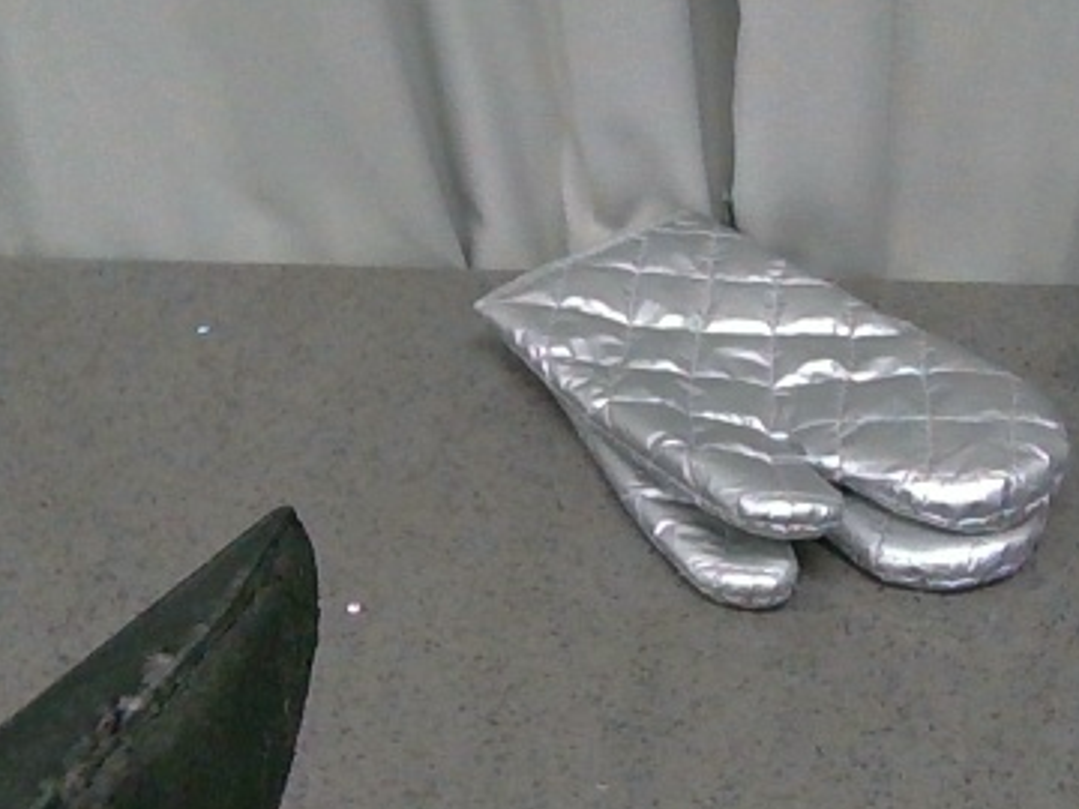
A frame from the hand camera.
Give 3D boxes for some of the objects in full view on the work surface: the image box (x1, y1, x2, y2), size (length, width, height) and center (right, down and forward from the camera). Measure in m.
1. silver oven mitt: [563, 410, 797, 608]; [0.124, 0.030, 0.020]; [0.052, 0.049, 0.502] m
2. silver oven mitt: [827, 497, 1049, 593]; [0.085, 0.025, 0.022]; [0.161, 0.062, 0.477] m

